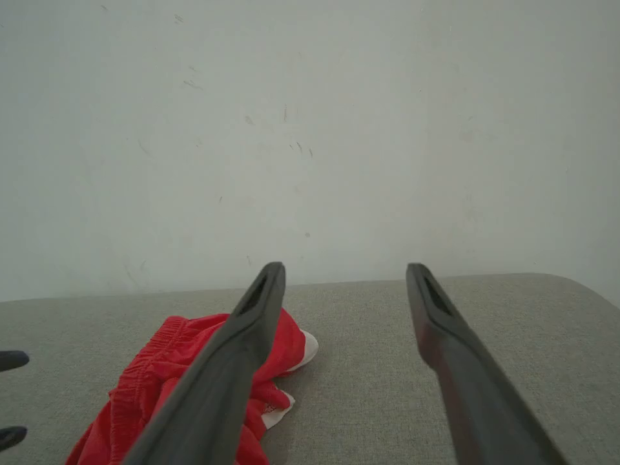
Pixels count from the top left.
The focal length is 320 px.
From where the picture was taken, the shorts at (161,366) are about 0.243 metres away.
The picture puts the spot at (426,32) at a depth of 0.456 metres.
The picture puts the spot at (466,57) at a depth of 0.461 metres.
